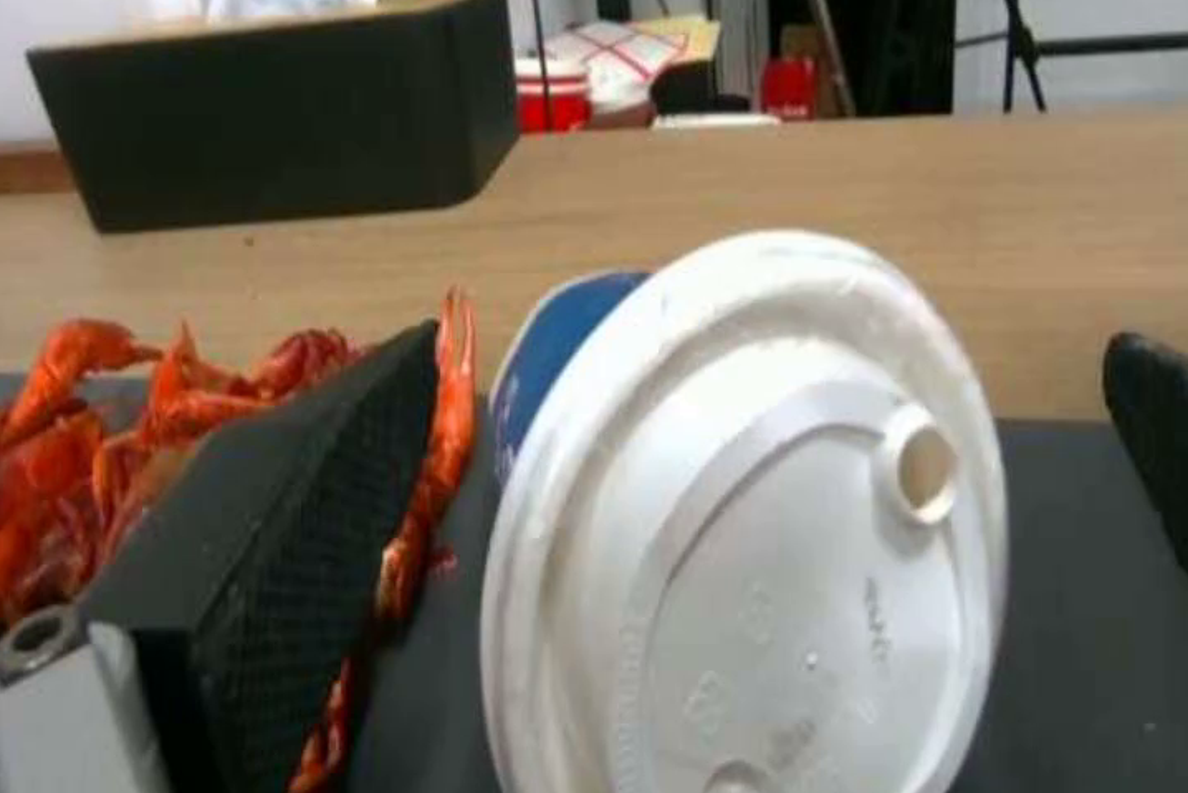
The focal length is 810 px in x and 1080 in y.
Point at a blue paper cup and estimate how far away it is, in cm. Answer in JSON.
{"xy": [742, 562], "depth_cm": 12.1}
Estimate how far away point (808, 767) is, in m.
0.127
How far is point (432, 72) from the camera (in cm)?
40.7
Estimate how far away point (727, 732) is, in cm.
12.3
